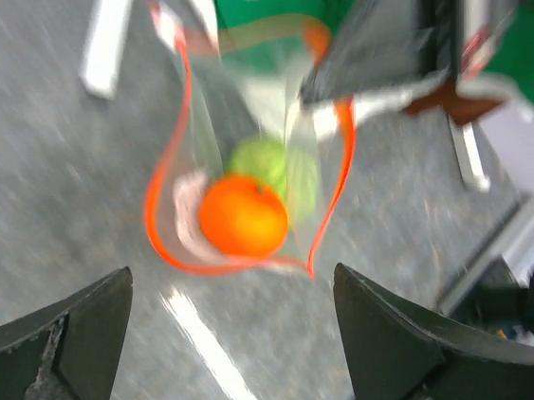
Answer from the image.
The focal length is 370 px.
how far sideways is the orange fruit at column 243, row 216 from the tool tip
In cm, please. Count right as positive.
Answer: +0.8
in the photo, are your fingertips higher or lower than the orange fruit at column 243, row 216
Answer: lower
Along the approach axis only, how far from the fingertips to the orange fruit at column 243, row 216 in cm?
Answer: 11.5
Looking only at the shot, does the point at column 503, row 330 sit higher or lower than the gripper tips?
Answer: lower
